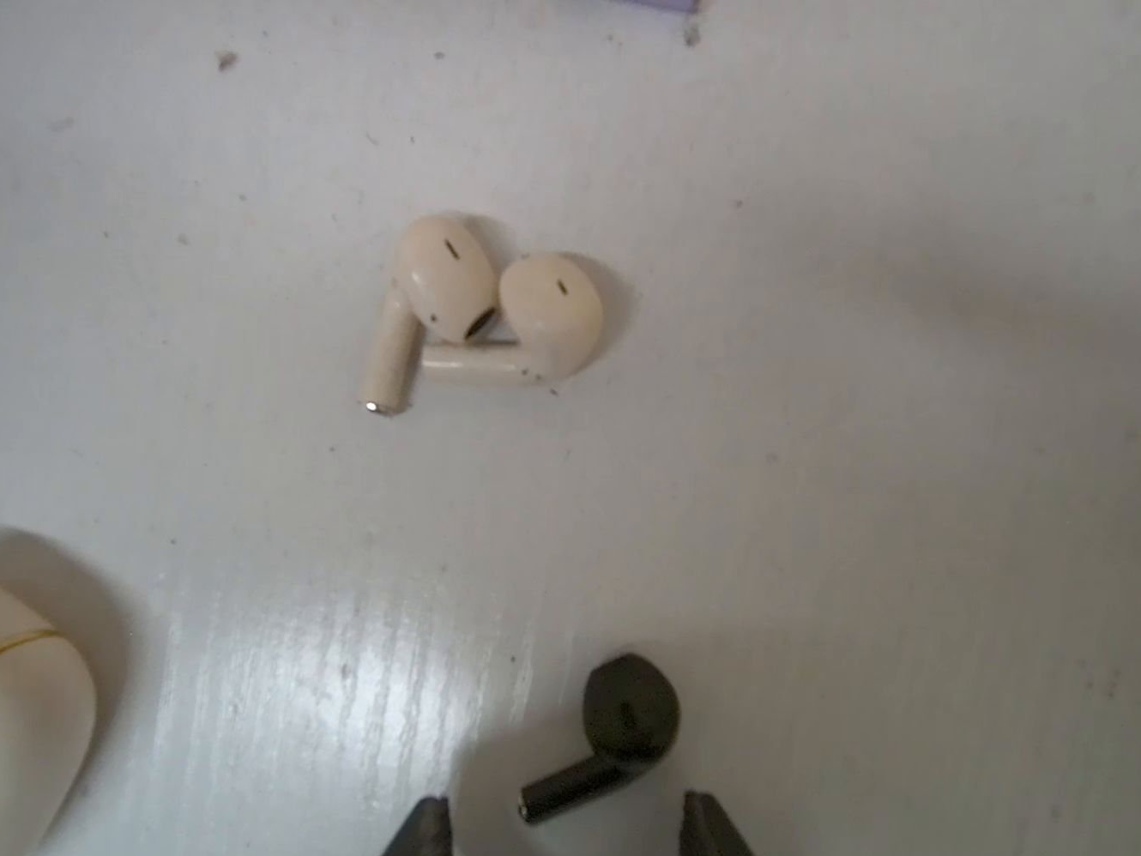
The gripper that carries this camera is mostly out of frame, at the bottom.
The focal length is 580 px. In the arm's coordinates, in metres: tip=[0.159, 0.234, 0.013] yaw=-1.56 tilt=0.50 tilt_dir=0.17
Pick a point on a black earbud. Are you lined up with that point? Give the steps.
Black earbud: pixel (631, 714)
Where the gripper would land: (560, 824)
Error right in the picture ≈ 0.011 m
Error up in the picture ≈ 0.019 m
Picture right, in the arm's axes = (cos(yaw), sin(yaw)) = (cos(-1.56), sin(-1.56)) = (0.011, -1.000)
Picture up, in the arm's axes = (-sin(yaw), cos(yaw)) = (1.000, 0.011)
Move = error right * picture right + error up * picture up = 0.011 * (0.011, -1.000) + 0.019 * (1.000, 0.011) = (0.019, -0.011) m
Goal = tip + move = (0.159, 0.234) + (0.019, -0.011) = (0.178, 0.223) m
Length of the move = sqrt(0.019^2 + (-0.011)^2) = 0.022 m
Lined up (within 0.02 m)? 0.022 >= 0.02, so no
